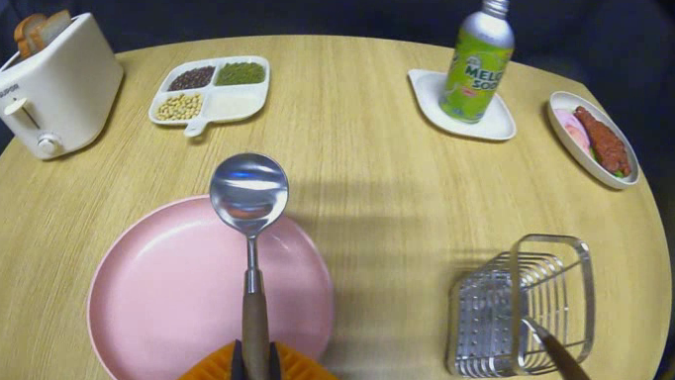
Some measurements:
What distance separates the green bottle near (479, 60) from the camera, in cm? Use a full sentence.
The camera is separated from the green bottle near (479, 60) by 30.2cm.

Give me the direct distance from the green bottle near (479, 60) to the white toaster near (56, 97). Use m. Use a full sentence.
distance from the green bottle near (479, 60) to the white toaster near (56, 97) is roughly 0.476m

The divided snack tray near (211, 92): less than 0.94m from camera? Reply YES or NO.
YES

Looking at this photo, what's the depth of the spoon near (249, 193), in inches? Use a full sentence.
Looking through the camera, the spoon near (249, 193) is about 6.6in away.

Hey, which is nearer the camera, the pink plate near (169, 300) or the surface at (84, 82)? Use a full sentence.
Between the pink plate near (169, 300) and the surface at (84, 82), the one more in the foreground is the pink plate near (169, 300).

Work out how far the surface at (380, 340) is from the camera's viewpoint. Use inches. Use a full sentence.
From the viewpoint of this photo, the surface at (380, 340) is 9.0in away.

